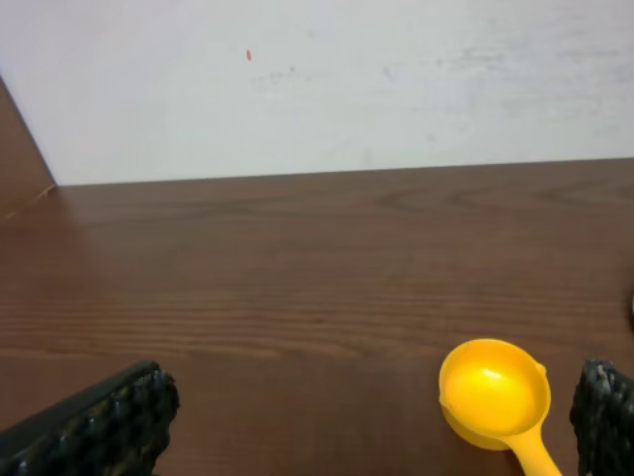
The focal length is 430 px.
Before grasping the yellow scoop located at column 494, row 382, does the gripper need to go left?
no

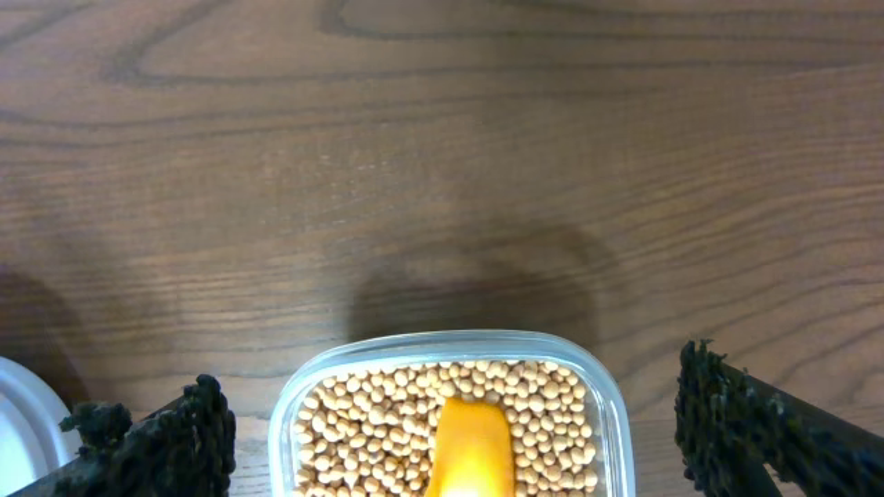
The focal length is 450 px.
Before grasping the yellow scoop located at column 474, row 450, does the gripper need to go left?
no

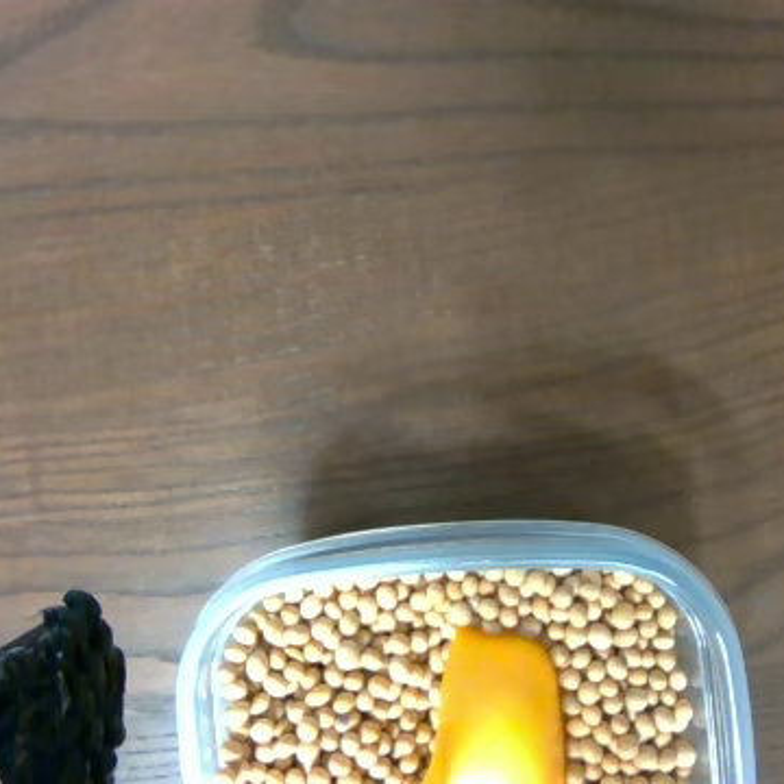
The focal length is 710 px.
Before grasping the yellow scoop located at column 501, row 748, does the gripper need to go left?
no

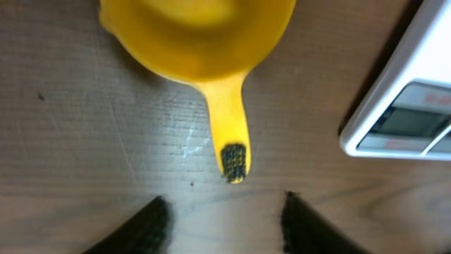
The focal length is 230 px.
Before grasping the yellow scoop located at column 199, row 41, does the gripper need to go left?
yes

